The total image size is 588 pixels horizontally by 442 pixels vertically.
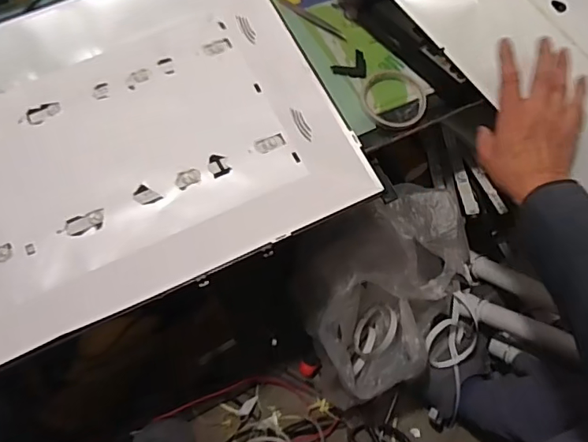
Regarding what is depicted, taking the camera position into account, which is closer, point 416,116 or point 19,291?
point 19,291

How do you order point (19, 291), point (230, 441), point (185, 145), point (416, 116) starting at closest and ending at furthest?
point (19, 291) < point (185, 145) < point (416, 116) < point (230, 441)

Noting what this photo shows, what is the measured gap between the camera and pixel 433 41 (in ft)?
2.150

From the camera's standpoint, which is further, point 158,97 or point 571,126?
point 158,97

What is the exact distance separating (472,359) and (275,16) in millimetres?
559

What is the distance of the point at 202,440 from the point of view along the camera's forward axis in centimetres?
76.6

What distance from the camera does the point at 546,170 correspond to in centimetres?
54.5

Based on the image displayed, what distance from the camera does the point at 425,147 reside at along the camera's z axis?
0.879 meters

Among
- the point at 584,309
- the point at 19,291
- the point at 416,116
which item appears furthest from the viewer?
the point at 416,116

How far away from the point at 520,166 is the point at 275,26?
0.338 meters

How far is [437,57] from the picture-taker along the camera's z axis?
2.178ft

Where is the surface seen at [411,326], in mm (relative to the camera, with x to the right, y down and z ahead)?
(158, 141, 691)

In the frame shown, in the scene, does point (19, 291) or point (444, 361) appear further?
point (444, 361)

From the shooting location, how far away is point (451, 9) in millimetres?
652

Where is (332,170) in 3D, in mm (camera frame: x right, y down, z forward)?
(44, -58, 594)

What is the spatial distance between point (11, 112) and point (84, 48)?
0.398 feet

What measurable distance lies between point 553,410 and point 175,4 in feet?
2.305

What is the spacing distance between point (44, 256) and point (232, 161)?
0.769ft

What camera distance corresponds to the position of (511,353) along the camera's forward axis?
0.751 meters

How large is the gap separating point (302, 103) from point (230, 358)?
17.31 inches

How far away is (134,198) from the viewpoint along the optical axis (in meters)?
0.594

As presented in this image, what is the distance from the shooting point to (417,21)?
25.95 inches

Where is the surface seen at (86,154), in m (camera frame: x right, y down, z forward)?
(-0.245, -0.078, 0.607)
